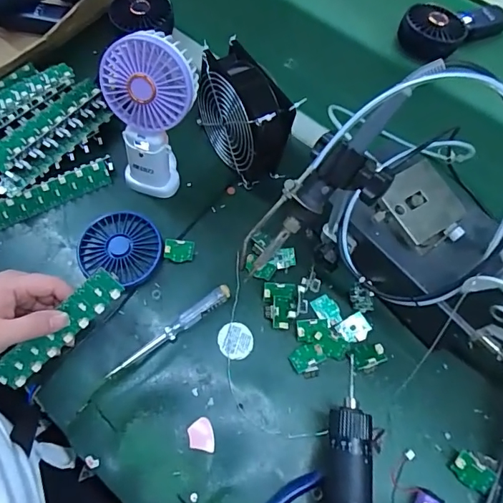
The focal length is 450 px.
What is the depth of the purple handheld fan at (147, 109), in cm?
45.9
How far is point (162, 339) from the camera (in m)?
0.427
